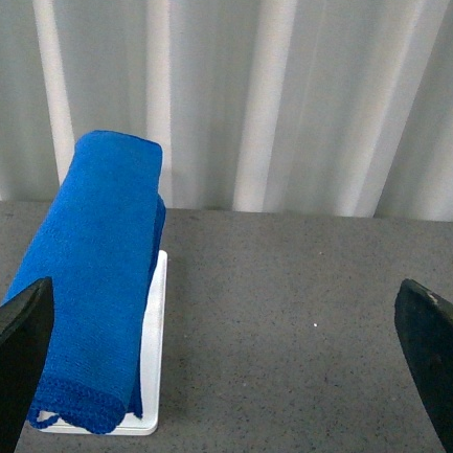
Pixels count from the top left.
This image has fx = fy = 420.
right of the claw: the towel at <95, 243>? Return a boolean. false
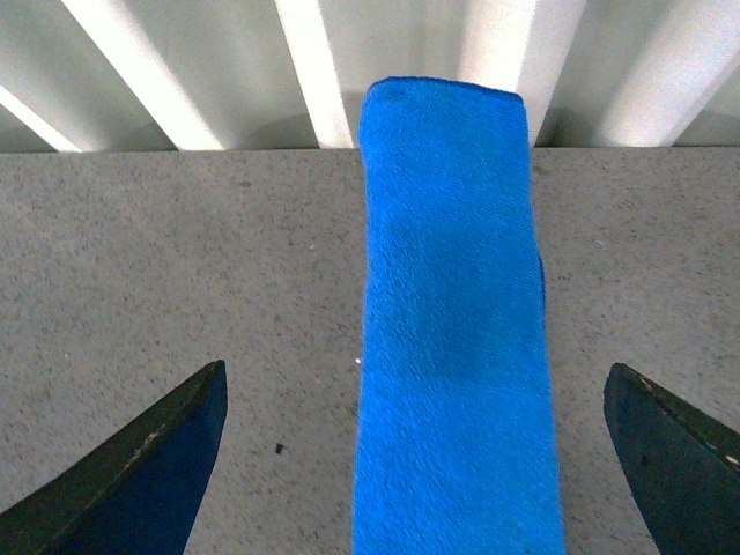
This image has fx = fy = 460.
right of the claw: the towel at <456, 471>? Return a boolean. true
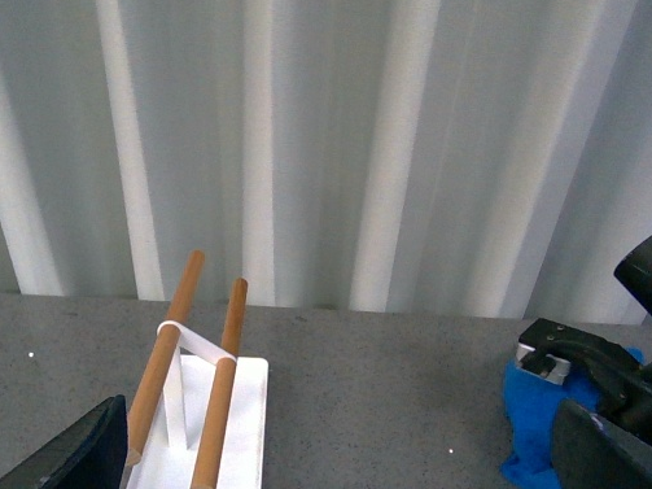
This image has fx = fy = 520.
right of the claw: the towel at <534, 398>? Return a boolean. true
